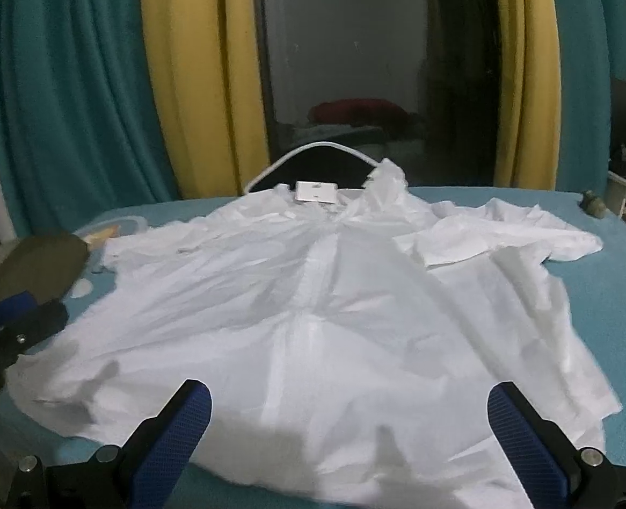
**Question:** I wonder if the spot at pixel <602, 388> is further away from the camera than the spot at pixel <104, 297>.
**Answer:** No

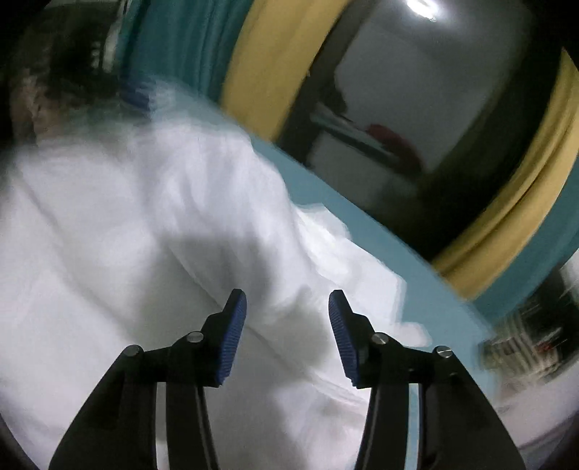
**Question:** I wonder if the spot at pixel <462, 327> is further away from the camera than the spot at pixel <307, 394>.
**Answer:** Yes

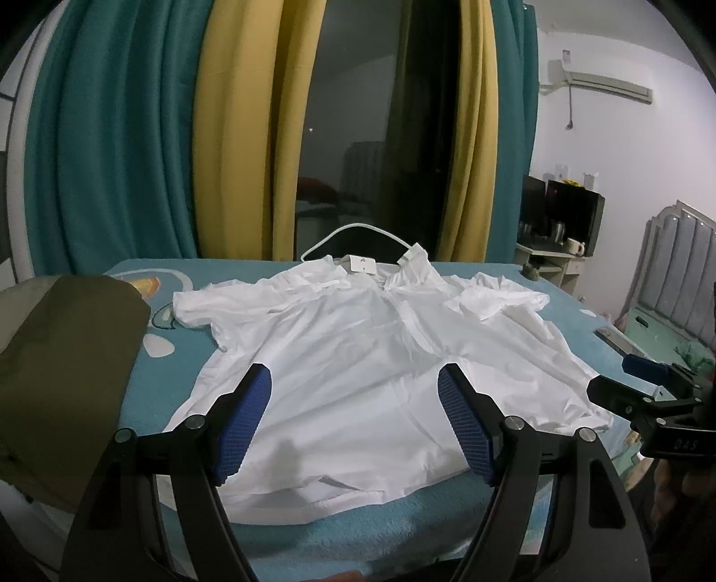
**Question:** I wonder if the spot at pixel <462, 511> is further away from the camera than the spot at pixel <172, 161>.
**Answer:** No

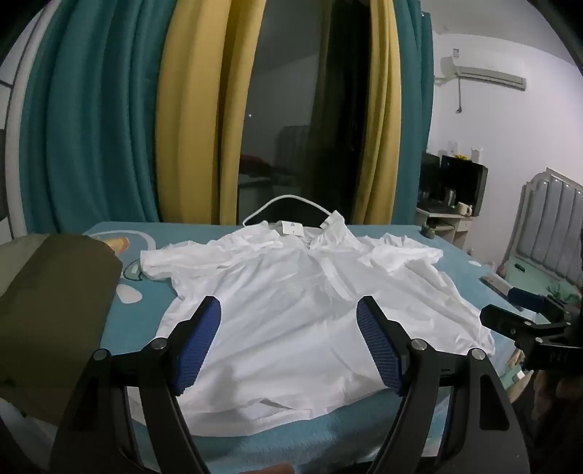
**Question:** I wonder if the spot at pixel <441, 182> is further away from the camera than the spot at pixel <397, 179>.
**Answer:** Yes

